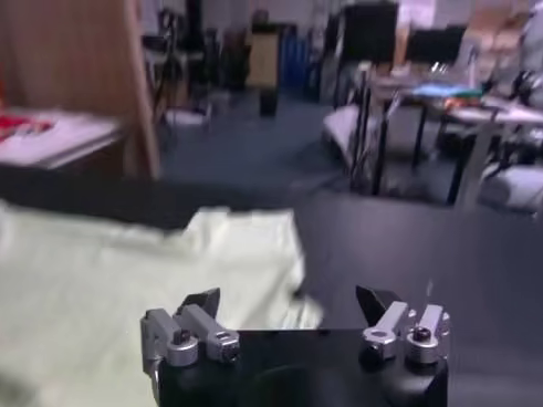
For the shirt at (82, 277) versus point (6, 71), the deeper object is point (6, 71).
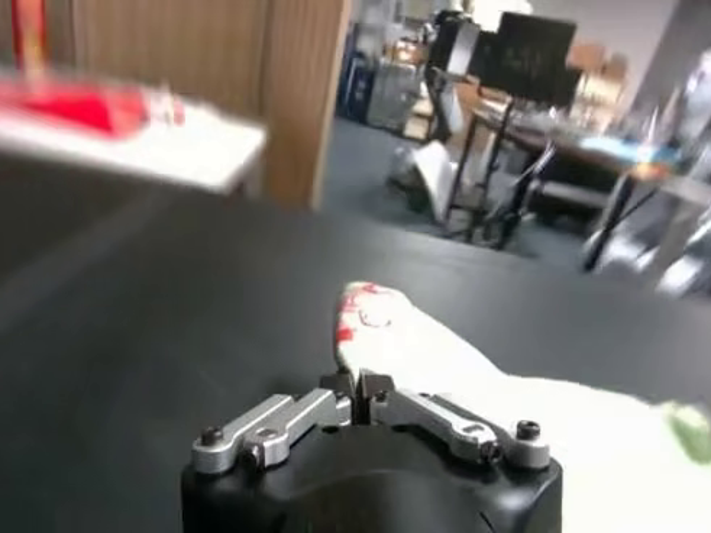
For point (642, 93) versus point (206, 370), the deeper object is point (642, 93).
